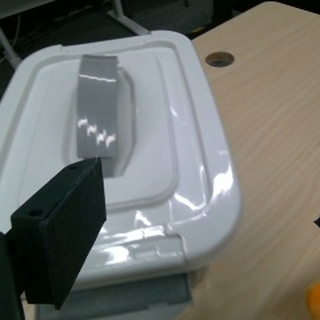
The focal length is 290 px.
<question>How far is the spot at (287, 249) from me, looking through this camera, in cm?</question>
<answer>The spot at (287, 249) sits about 26.8 centimetres away.</answer>
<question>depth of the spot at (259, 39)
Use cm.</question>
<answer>Looks like 51.6 centimetres.</answer>
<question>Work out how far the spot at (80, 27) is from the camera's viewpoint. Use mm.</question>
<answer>The spot at (80, 27) sits about 2104 millimetres away.</answer>
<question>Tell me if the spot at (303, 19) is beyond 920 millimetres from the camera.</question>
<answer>Nope.</answer>
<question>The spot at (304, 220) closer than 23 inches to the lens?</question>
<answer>Yep.</answer>
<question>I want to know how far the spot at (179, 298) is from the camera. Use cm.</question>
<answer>The camera is 25.6 centimetres from the spot at (179, 298).</answer>
